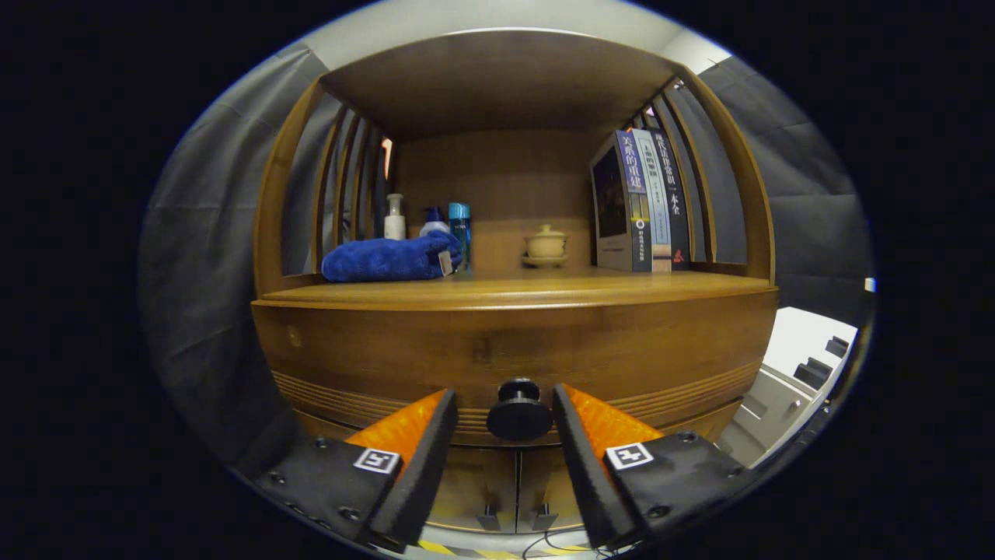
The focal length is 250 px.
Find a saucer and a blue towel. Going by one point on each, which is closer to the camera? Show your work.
Saucer: at (540, 261), depth: about 43.9 cm
Blue towel: at (375, 259), depth: about 29.6 cm
Depths: 29.6 < 43.9
Answer: blue towel
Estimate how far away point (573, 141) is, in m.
0.490
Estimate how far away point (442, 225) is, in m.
0.475
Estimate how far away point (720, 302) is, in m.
0.153
